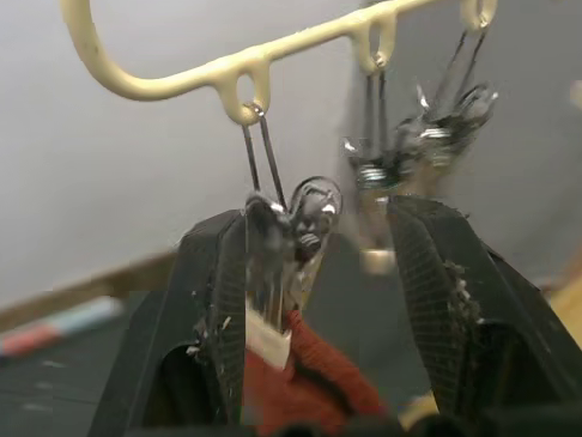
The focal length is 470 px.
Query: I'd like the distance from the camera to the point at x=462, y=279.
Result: The range from the camera to the point at x=462, y=279 is 7.2 centimeters.
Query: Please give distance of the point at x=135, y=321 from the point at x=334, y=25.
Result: The point at x=135, y=321 and the point at x=334, y=25 sit about 16.8 centimeters from each other.
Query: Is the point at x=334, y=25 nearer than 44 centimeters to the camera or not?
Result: yes
